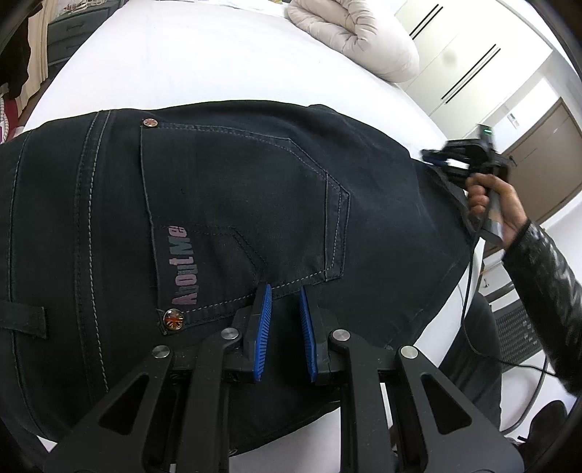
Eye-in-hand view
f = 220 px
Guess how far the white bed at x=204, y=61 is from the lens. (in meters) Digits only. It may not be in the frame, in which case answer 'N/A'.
0.264

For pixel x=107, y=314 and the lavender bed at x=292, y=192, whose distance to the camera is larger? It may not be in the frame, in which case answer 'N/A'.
N/A

